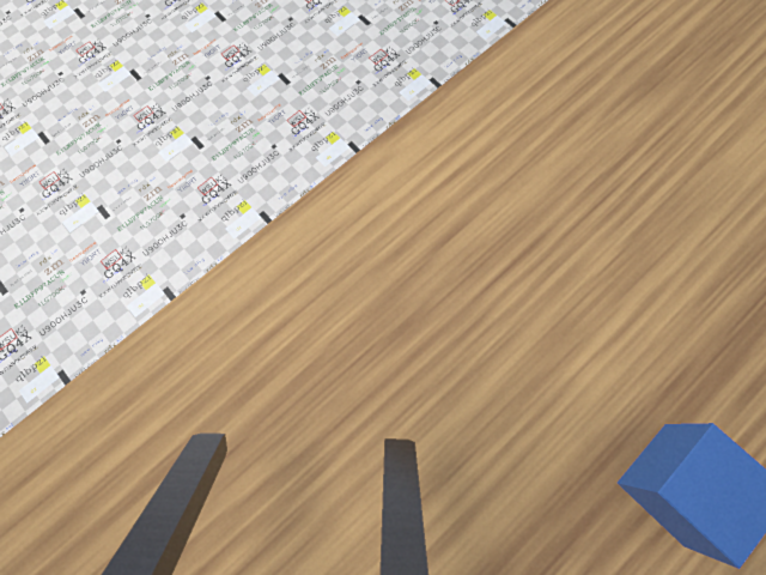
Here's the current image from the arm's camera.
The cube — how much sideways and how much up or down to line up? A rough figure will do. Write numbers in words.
twelve centimetres right, four centimetres down
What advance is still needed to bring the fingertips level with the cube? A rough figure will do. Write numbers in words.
three centimetres
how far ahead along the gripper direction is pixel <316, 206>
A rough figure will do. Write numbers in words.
twelve centimetres
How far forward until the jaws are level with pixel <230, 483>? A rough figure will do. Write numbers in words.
five centimetres
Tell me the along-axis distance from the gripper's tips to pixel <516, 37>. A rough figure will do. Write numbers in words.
eighteen centimetres
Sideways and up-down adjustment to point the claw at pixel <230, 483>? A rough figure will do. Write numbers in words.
four centimetres left, six centimetres down
